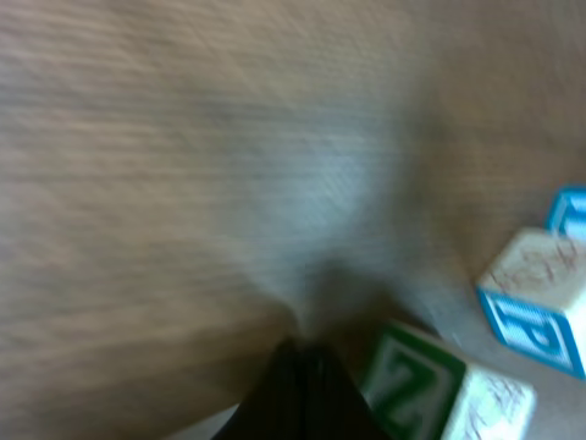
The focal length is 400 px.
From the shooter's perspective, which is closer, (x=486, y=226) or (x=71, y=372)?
(x=71, y=372)

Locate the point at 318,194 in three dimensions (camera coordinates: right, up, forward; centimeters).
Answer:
(0.6, 0.6, 9.8)

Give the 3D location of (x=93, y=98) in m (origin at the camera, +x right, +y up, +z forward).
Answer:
(-0.036, 0.022, 0.073)

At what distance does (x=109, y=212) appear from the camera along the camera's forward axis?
77mm

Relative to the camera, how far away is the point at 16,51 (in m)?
0.07

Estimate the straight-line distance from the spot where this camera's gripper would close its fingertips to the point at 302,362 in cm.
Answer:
0.1

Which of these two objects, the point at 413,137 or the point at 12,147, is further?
the point at 413,137

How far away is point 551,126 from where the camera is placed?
140 millimetres

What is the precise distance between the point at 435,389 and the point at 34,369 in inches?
3.24

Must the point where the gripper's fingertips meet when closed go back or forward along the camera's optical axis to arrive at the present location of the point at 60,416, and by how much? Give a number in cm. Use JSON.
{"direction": "back", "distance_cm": 1.8}

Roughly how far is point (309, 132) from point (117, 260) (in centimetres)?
5.1

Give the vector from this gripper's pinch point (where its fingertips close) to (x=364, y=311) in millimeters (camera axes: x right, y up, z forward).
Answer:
(17, 9, 14)

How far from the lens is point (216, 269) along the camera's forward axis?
0.09 meters

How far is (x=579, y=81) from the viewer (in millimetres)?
145

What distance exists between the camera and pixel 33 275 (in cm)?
7.2

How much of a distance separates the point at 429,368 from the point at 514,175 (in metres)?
0.08

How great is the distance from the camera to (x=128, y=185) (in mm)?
78

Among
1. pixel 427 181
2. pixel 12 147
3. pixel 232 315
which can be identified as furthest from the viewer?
pixel 427 181

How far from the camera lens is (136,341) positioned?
0.08 meters

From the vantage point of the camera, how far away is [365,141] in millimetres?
102

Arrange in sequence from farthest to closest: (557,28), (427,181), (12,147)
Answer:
(557,28)
(427,181)
(12,147)

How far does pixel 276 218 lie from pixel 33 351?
5.4 cm

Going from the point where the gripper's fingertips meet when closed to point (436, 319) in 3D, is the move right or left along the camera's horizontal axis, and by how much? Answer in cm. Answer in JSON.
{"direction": "right", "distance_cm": 4.3}

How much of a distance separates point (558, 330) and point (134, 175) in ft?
0.39

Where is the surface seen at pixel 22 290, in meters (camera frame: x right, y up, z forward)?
(-0.048, -0.013, 0.072)

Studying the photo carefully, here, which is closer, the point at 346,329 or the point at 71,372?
the point at 71,372

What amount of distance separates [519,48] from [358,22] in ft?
0.21
